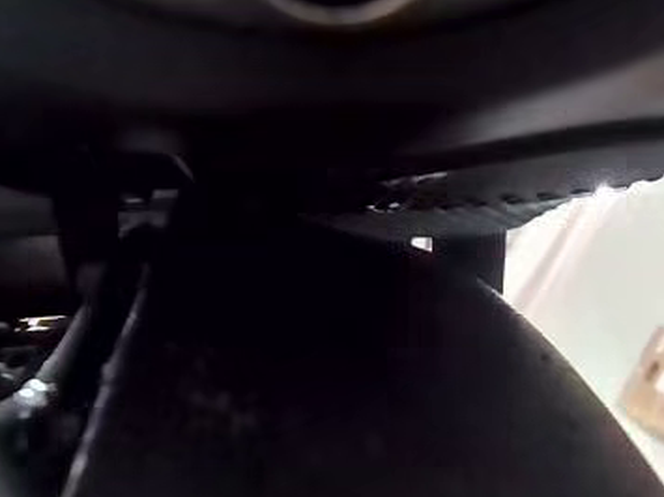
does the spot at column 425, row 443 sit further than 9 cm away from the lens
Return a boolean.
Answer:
false
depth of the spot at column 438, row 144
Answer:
6.8 cm
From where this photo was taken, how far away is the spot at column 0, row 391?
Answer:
5.9 cm
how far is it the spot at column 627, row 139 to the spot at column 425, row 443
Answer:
4.2 cm
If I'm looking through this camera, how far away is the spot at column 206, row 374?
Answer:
6.1 cm
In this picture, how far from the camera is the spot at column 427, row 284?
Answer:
8.5 cm
